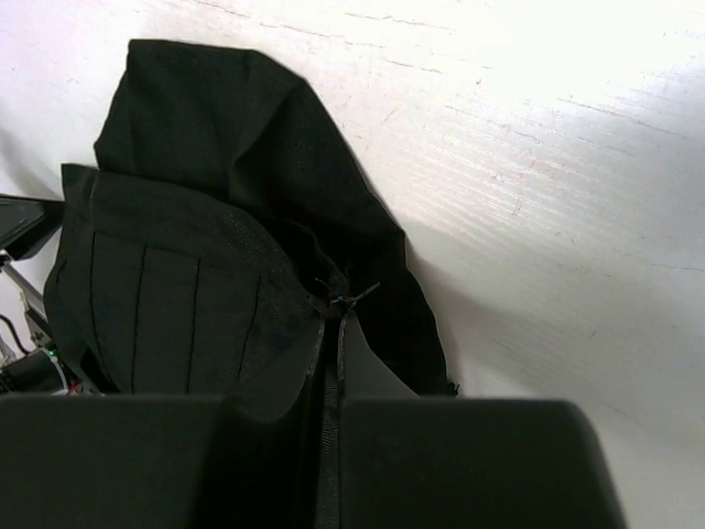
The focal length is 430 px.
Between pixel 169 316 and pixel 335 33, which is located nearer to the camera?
pixel 335 33

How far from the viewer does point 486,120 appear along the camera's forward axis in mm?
148

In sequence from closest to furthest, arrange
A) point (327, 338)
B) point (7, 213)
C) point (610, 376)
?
point (327, 338)
point (610, 376)
point (7, 213)

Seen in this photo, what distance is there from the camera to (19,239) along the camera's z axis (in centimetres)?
39.1

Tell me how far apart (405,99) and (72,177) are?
1.007 ft

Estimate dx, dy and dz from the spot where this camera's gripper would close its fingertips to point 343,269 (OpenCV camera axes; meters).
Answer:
(0.002, -0.017, 0.043)

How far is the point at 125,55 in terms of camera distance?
25.9 centimetres

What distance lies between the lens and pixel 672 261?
13.1 cm

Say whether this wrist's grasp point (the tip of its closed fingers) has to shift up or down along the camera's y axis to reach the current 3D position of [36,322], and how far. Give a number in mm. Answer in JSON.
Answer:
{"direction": "down", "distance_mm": 55}

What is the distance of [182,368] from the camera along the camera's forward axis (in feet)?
0.852

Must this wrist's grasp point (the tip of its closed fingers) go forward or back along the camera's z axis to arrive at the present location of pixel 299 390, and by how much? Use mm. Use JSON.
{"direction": "back", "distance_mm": 70}

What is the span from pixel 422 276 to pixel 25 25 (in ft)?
1.159

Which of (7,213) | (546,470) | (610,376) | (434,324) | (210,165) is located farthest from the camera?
(7,213)

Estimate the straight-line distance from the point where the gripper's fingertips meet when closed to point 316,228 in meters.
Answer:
0.065

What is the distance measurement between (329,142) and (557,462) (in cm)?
17.3

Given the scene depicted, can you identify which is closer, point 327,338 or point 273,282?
point 327,338

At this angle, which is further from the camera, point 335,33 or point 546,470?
point 335,33

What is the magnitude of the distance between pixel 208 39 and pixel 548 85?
0.165m

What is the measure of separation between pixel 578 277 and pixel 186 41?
0.218 m

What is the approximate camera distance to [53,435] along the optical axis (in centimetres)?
3.2

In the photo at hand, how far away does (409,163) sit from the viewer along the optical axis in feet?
0.565

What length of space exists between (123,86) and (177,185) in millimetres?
78

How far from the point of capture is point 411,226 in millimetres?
183

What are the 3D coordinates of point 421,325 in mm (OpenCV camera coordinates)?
(30, 24, 189)

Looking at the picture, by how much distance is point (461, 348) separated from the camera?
7.53 inches

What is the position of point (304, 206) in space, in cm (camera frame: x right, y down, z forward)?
(-2.3, -3.0, 20.3)

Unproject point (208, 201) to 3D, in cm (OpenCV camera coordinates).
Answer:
(-7.7, -3.7, 22.9)
